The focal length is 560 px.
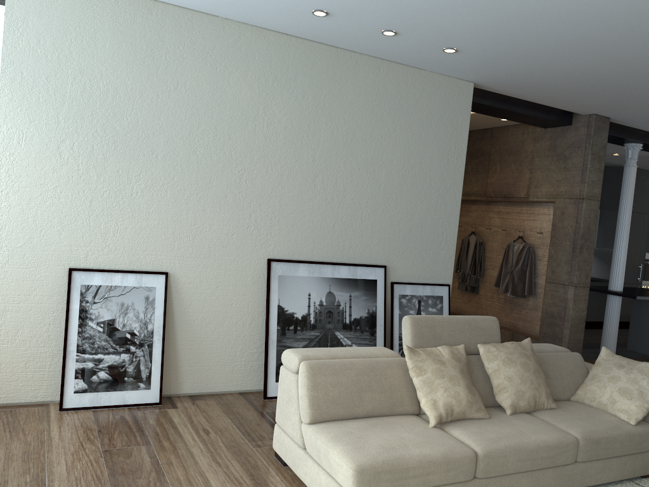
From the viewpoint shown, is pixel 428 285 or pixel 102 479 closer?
pixel 102 479

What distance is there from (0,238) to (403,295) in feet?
11.0

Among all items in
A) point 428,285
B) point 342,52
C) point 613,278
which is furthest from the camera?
point 613,278

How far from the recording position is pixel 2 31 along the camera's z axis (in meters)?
8.89

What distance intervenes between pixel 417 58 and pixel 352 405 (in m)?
3.15

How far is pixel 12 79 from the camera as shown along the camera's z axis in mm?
3779

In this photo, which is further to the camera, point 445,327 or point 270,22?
point 270,22

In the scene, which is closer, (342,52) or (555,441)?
(555,441)

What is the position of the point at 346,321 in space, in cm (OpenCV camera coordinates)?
(20, 70, 500)

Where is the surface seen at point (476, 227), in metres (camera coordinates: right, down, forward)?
(2.19, -0.22, 8.09)

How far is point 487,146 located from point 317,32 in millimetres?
4090

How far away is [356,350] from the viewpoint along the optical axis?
359 centimetres

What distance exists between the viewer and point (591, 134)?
21.0 feet

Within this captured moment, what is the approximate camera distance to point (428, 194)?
17.8ft

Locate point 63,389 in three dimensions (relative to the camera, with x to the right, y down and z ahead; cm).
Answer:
(-183, 102, 393)

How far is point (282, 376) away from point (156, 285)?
4.66ft

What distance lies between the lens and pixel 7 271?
3.86 meters

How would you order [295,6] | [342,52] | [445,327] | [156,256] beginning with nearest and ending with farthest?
[445,327] → [295,6] → [156,256] → [342,52]

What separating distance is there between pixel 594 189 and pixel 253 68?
4.23 meters

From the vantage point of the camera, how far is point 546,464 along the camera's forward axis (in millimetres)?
3223

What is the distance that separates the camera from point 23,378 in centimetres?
396

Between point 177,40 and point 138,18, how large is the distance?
303mm

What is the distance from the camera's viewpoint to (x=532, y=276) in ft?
23.0
